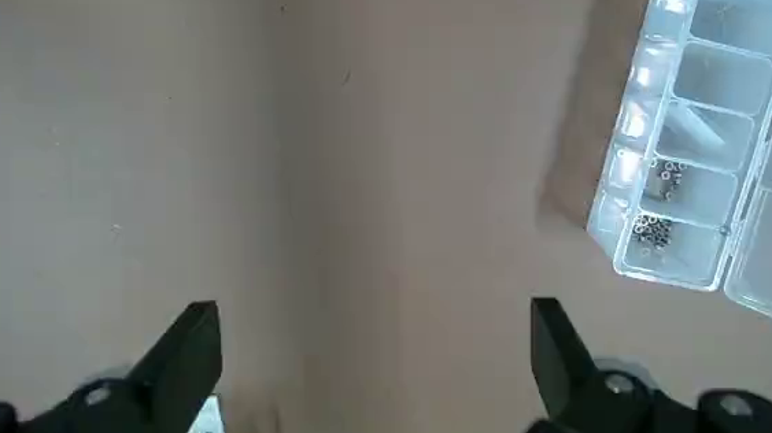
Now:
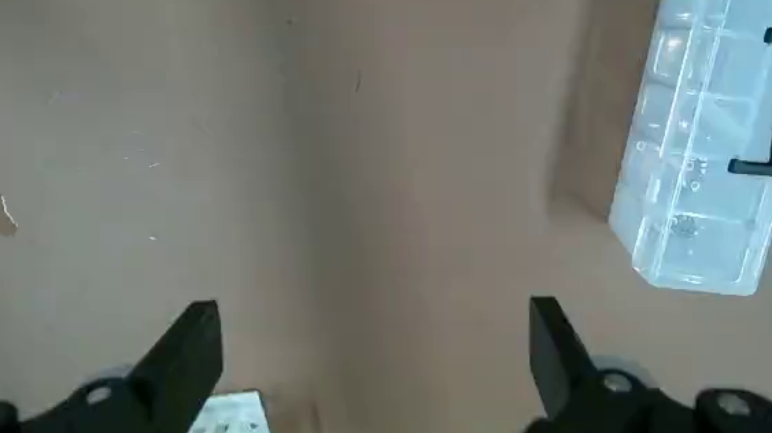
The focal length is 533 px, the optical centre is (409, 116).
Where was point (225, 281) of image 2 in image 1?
[191, 275]
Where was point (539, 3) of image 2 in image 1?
[530, 8]
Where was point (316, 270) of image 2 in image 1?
[289, 267]
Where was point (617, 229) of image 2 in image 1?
[596, 235]
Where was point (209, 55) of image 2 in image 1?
[194, 37]
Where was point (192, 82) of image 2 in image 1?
[174, 64]
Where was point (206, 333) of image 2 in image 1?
on the gripper
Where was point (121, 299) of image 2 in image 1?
[75, 291]
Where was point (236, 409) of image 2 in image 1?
hidden
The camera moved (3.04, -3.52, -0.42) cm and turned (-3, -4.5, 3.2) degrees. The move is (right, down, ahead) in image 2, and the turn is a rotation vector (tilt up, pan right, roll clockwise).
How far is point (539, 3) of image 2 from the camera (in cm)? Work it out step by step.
In image 1: (530, 8)
Lens distortion: small
Without the rotation = (530, 8) rotated by (3, 4.5, -3.2) degrees = (569, -32)
Parallax in y = -32 - 3 = -35 px
Pixels from centre = -32 - 116 = -148 px
Depth = (focal length × move down - pixels from centre × move ahead) / parallax = (533 × (-3.52) - (-148) × (-0.42)) / (-35) = (-1876.16 - 62.16) / (-35) = -1938.32 / (-35) = 55.4 cm
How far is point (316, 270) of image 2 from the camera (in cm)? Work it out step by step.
In image 1: (289, 267)
Lens distortion: small
Without the rotation = (289, 267) rotated by (3, 4.5, -3.2) degrees = (341, 241)
Parallax in y = 241 - 270 = -29 px
Pixels from centre = 241 - 116 = 125 px
Depth = (focal length × move down - pixels from centre × move ahead) / parallax = (533 × (-3.52) - 125 × (-0.42)) / (-29) = (-1876.16 - (-52.5)) / (-29) = -1823.66 / (-29) = 62.9 cm
